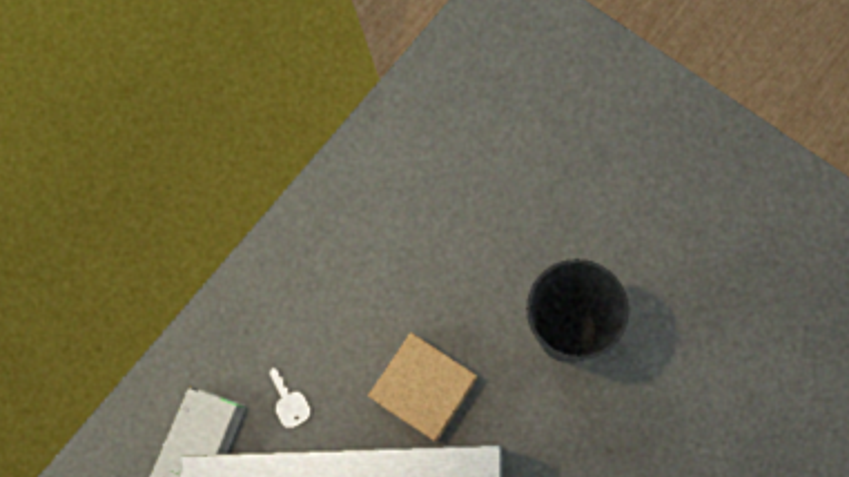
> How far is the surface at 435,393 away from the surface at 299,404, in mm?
~114 mm
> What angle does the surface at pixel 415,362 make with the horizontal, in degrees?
~0 deg
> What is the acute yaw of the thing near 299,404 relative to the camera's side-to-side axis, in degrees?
~62 deg
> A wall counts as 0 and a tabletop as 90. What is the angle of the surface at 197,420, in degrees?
~90 deg
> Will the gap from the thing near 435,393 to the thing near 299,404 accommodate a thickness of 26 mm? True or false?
true
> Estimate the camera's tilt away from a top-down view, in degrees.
~15 deg
